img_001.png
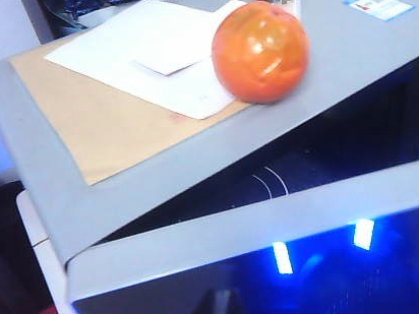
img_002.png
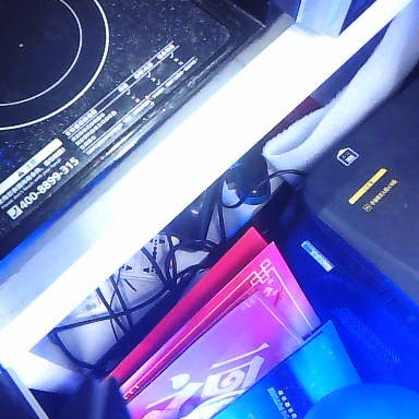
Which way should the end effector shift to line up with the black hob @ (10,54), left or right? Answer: The black hob @ (10,54)? left.
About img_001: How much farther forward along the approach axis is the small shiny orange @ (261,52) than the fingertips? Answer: 24.8 cm from the fingertips.
